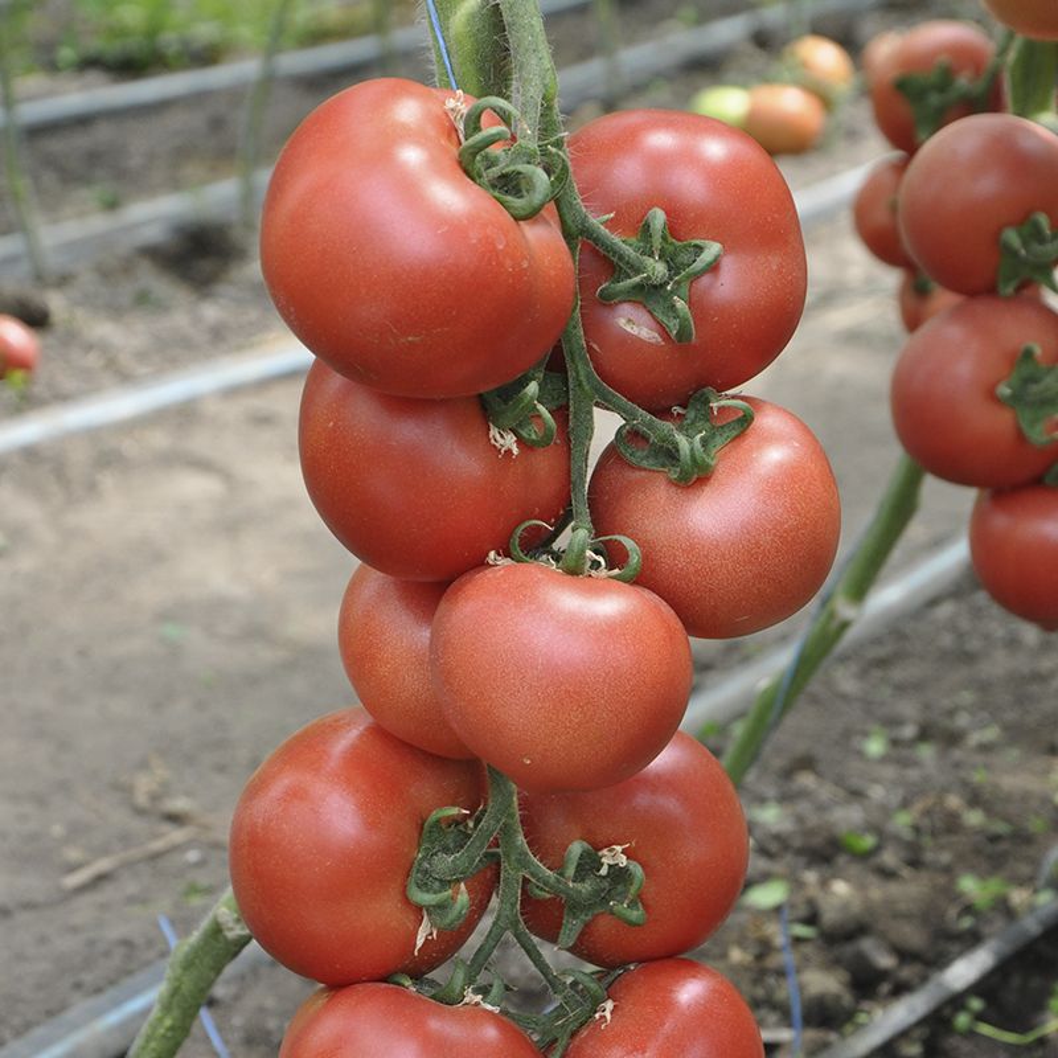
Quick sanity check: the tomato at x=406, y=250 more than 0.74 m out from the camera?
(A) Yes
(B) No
B
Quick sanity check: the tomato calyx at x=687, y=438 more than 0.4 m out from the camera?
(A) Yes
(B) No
A
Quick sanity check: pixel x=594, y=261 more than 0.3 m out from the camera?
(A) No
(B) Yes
B
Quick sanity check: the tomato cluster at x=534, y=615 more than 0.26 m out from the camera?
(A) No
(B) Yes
B
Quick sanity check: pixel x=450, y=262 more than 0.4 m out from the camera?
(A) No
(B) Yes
B
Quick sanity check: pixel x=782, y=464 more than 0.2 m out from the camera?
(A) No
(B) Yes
B
